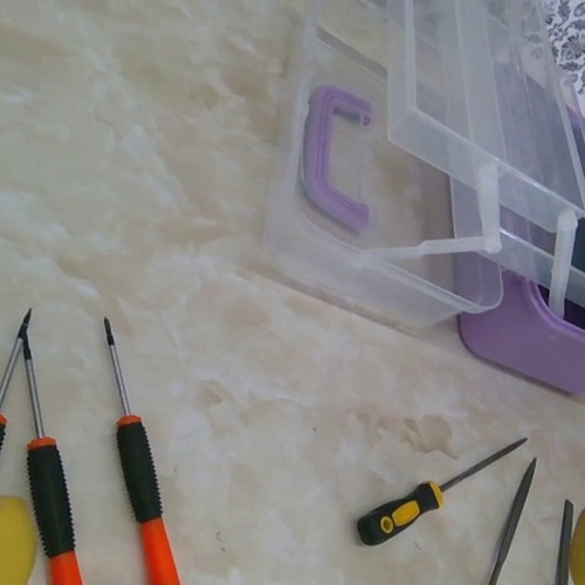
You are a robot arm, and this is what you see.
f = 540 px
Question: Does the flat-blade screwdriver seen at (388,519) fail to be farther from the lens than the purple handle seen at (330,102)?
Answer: yes

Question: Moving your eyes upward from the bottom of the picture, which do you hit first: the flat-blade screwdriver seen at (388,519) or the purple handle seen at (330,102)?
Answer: the flat-blade screwdriver

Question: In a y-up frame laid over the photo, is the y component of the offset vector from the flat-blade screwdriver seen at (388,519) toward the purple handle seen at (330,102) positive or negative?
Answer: positive

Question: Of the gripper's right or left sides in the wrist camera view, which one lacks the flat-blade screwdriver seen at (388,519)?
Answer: left

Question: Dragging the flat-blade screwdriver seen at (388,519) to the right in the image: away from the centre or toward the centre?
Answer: away from the centre

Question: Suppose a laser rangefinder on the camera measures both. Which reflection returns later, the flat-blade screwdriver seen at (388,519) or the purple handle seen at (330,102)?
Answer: the purple handle

